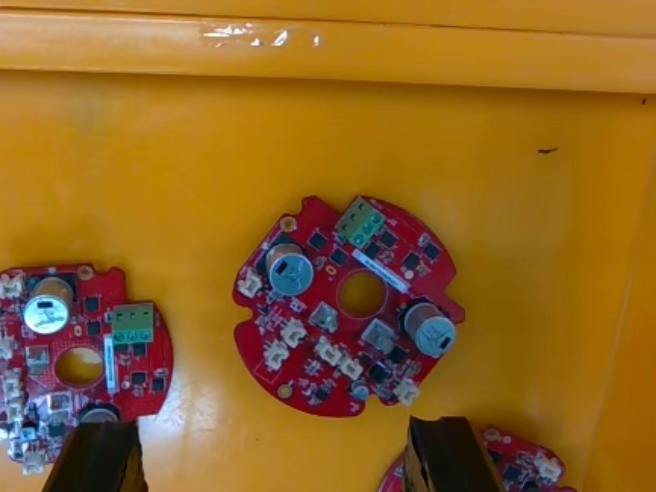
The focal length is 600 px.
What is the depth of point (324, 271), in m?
0.23
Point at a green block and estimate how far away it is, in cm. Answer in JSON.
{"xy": [129, 321], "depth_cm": 23.6}
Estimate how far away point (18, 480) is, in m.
0.27
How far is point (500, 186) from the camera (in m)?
0.24
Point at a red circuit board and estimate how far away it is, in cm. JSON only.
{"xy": [531, 477], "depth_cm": 26.1}
